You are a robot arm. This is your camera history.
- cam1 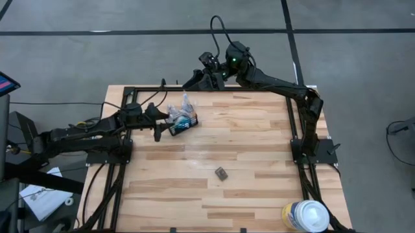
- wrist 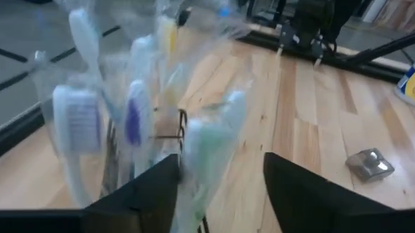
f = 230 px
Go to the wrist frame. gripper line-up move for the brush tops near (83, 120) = 6.3 centimetres to the left and 2.2 centimetres up.
